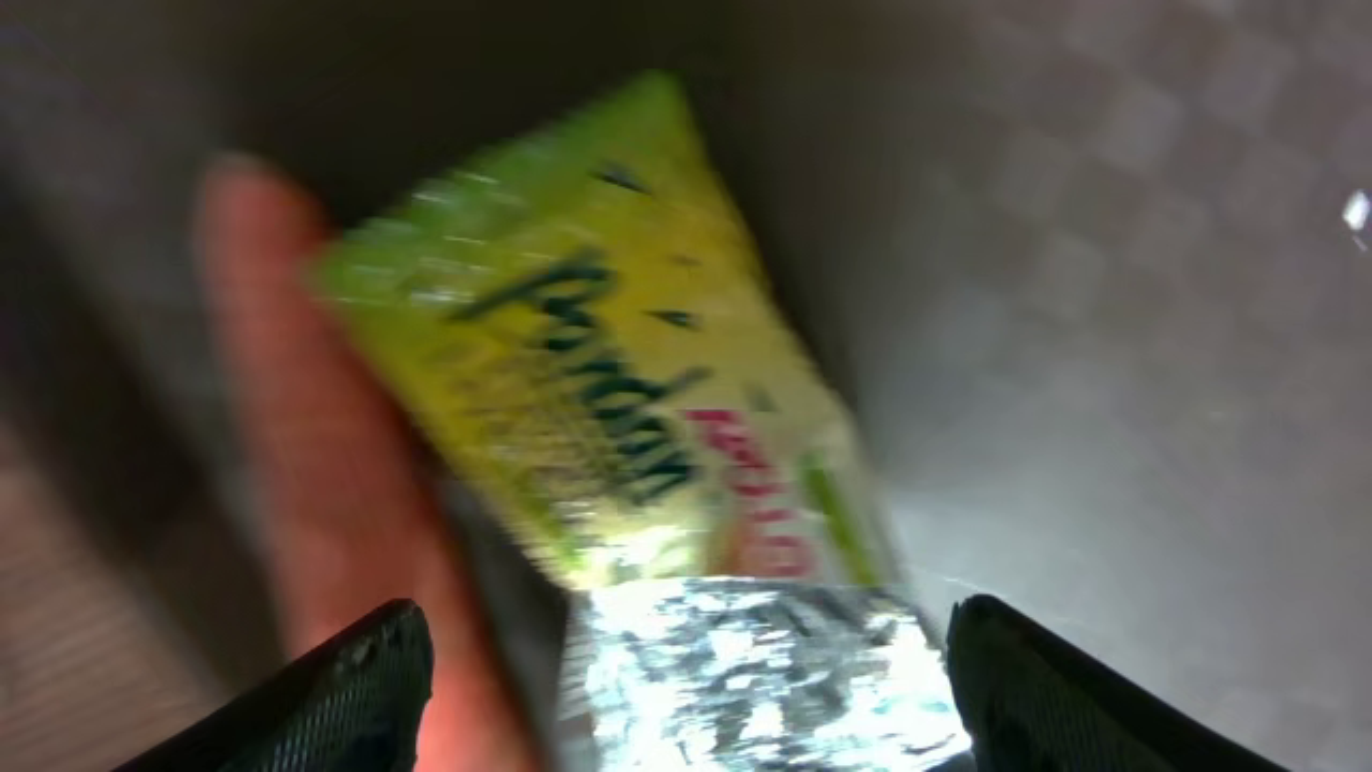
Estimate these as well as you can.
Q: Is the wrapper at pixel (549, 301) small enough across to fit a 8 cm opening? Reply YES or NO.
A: YES
